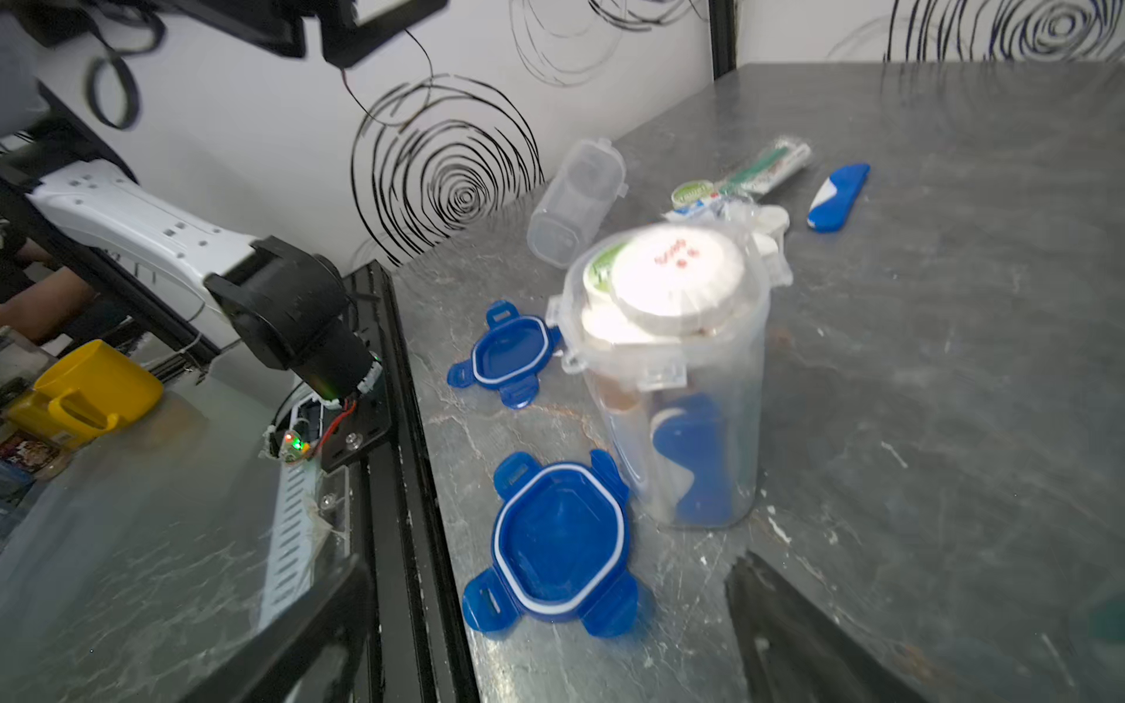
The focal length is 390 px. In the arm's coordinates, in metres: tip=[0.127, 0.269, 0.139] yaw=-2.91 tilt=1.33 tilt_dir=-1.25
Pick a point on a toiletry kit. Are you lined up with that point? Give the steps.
Toiletry kit: pixel (672, 273)
Going straight down, the gripper lands at: (652, 696)
Gap right in the image ≈ 0.048 m
Gap up in the image ≈ 0.077 m
Image right, in the arm's axes = (cos(yaw), sin(yaw)) = (cos(-2.91), sin(-2.91)) = (-0.973, -0.230)
Image up, in the arm's axes = (-sin(yaw), cos(yaw)) = (0.230, -0.973)
Move = gap right × image right + gap up × image up = 0.048 × (-0.973, -0.230) + 0.077 × (0.230, -0.973) = (-0.029, -0.086) m
New position = tip + move = (0.127, 0.269) + (-0.029, -0.086) = (0.098, 0.183) m
Length of the move = √((-0.029)² + (-0.086)²) = 0.091 m
Lined up (within 0.02 m)? 0.091 ≥ 0.02, so no
